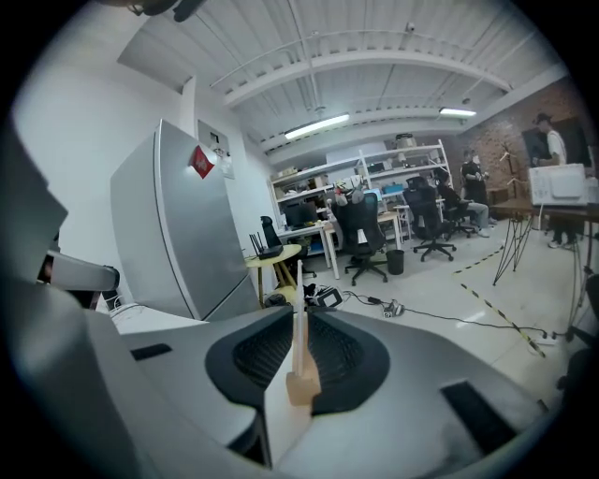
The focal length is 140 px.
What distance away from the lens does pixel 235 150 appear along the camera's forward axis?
1592mm

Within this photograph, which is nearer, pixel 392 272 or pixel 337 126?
pixel 392 272

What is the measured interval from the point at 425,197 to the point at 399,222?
3.860ft

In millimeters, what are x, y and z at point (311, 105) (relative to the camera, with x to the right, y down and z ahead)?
(202, -2448, 2060)

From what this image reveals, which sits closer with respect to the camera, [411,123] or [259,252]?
[259,252]

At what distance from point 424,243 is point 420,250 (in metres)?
0.153

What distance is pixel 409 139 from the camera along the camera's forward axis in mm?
2213

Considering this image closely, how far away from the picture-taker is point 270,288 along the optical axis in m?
2.034

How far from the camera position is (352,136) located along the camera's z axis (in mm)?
2909

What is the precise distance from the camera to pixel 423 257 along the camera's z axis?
165.8 centimetres

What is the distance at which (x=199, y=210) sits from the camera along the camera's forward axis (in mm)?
574

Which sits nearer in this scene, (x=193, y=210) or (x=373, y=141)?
(x=193, y=210)

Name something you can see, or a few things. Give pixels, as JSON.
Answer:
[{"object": "card", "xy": [299, 315]}]

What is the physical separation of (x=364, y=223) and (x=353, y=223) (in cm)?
12.6

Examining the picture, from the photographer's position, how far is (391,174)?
2518mm

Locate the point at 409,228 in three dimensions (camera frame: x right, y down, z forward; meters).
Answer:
(2.000, -0.162, 2.231)

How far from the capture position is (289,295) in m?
1.378

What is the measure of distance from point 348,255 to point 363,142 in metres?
2.991
